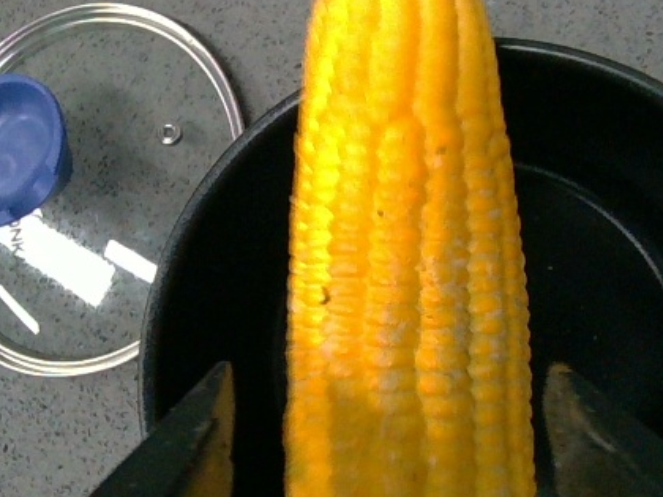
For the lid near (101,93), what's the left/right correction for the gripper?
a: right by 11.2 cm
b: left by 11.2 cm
b

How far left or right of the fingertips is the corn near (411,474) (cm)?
right by 0.7 cm

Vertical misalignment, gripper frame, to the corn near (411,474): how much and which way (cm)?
down by 1.9 cm

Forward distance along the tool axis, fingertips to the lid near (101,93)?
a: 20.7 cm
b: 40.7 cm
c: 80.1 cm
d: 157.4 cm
a

